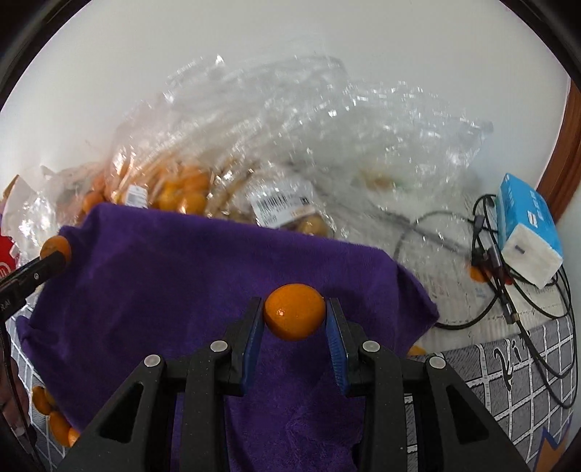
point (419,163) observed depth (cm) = 18.1
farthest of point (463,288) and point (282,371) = point (463,288)
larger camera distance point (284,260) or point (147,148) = point (147,148)
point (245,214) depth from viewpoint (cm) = 18.0
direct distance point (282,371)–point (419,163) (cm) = 21.2
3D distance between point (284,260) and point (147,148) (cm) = 22.7
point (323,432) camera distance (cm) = 9.2
